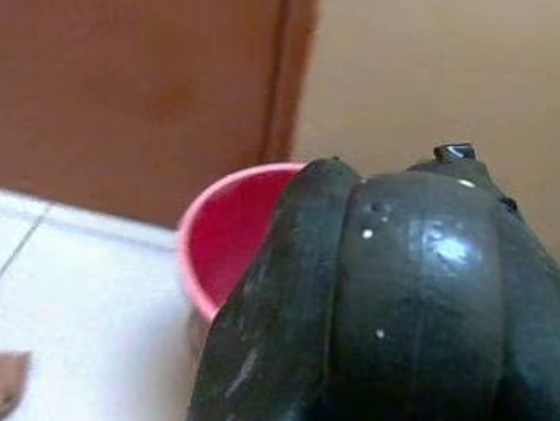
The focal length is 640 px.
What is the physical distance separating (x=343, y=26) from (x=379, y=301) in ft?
2.330

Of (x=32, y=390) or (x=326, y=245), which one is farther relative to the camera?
(x=32, y=390)

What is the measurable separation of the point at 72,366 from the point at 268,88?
43.8 centimetres

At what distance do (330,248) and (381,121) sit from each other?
30.11 inches

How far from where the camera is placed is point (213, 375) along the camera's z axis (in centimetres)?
6.7

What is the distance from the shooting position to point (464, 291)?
5.8 cm

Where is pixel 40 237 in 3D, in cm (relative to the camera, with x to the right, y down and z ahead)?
(-35.3, 3.7, 100.8)

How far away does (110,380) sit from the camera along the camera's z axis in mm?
876

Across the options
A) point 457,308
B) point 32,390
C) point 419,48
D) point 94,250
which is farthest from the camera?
point 94,250

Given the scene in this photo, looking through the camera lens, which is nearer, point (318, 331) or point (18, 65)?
point (318, 331)

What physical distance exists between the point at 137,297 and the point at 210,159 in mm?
221

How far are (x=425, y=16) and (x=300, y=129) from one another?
0.772 feet

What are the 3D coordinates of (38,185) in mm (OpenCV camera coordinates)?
(-370, -42, 1040)

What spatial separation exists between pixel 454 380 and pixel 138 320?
91.0 centimetres

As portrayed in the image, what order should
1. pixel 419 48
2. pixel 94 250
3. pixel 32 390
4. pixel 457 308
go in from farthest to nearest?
1. pixel 94 250
2. pixel 32 390
3. pixel 419 48
4. pixel 457 308

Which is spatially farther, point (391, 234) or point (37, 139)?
point (37, 139)

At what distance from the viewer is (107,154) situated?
963 mm

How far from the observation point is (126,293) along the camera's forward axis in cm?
96.1

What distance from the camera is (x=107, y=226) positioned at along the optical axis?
3.408ft

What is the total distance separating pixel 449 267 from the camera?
0.058 meters

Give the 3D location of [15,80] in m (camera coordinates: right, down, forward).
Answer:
(-0.357, -0.179, 0.899)

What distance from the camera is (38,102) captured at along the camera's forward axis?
0.920 m

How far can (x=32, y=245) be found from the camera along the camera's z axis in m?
0.998
